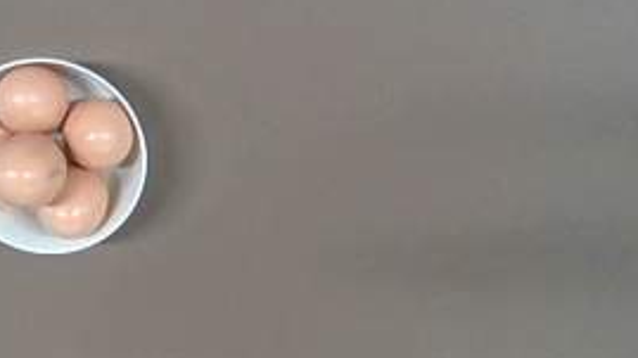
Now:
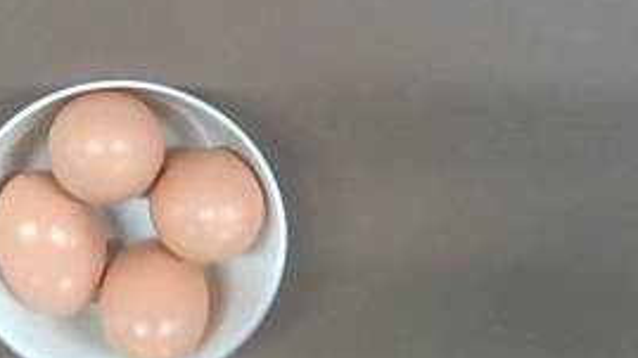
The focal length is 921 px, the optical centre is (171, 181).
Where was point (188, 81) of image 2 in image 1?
[88, 59]
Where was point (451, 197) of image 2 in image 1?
[268, 125]
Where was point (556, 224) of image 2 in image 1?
[341, 139]
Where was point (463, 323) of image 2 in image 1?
[287, 210]
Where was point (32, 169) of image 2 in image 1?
out of view
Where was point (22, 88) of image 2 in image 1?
out of view
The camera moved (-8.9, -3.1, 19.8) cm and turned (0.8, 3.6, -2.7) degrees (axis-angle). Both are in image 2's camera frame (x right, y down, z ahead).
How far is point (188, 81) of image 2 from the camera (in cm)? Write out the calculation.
Same point in image 1: (88, 59)
Lens distortion: small
Corrected for the turn = (88, 59) rotated by (-0.8, -3.6, 2.7) degrees = (35, 66)
Parallax in x = 35 - 188 = -153 px
Pixels from centre = 35 - 171 = -136 px
Depth = (focal length × move right - pixels from centre × move ahead) / parallax = (921 × (-8.9) - (-136) × 19.8) / (-153) = (-8196.9 - (-2692.8)) / (-153) = -5504.1 / (-153) = 36.0 cm
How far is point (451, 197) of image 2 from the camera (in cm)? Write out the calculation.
Same point in image 1: (268, 125)
Lens distortion: small
Corrected for the turn = (268, 125) rotated by (-0.8, -3.6, 2.7) degrees = (212, 141)
Parallax in x = 212 - 451 = -239 px
Pixels from centre = 212 - 171 = 41 px
Depth = (focal length × move right - pixels from centre × move ahead) / parallax = (921 × (-8.9) - 41 × 19.8) / (-239) = (-8196.9 - 811.8) / (-239) = -9008.7 / (-239) = 37.7 cm
